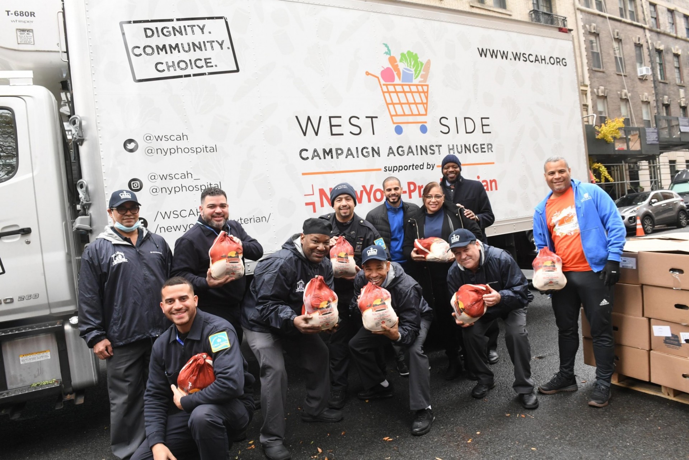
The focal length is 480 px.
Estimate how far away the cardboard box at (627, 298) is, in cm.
389.3
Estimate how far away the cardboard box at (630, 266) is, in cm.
387.3
